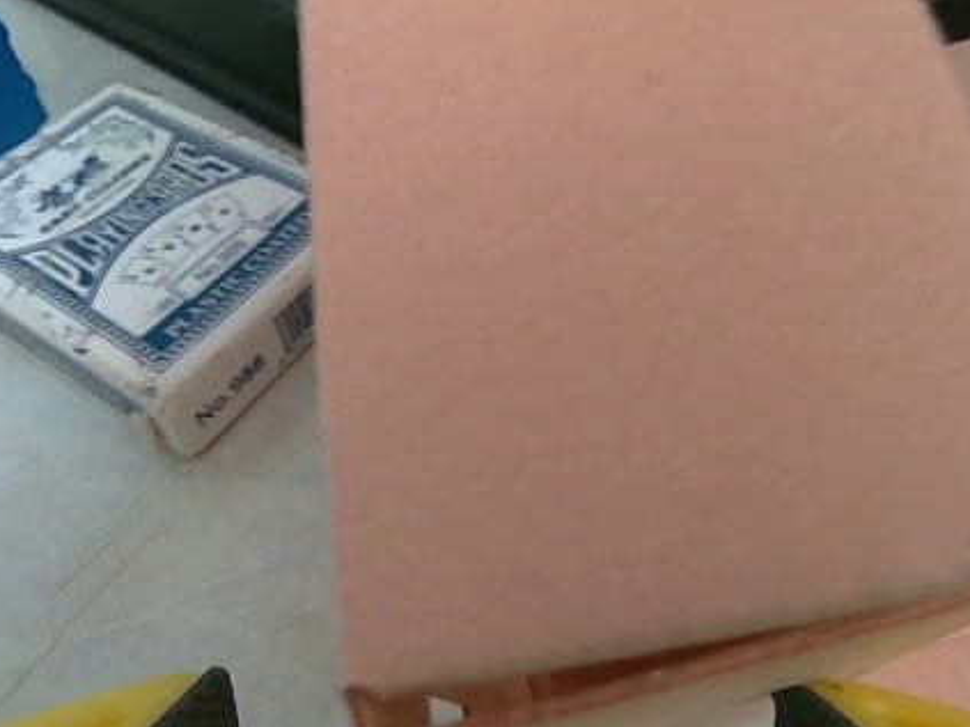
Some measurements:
- How far would the fingers have to move in a straight line to touch the card pack at [124, 269], in cm? Round it. Answer in JSON.
- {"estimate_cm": 13}
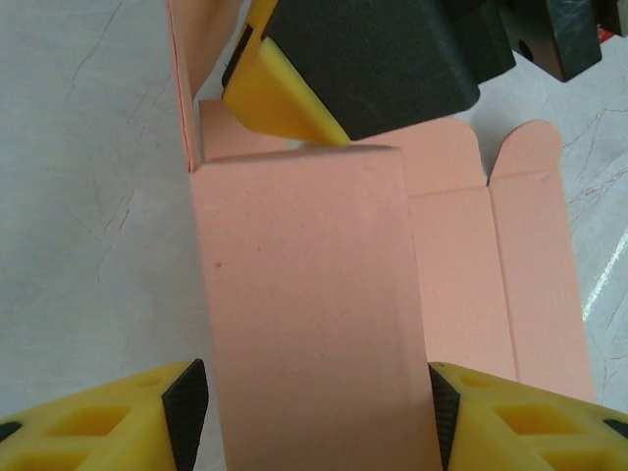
- How far would the fingers have to move in a straight line to touch the paper box at [304, 294], in cm? Round it. Answer in JSON.
- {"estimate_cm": 3}
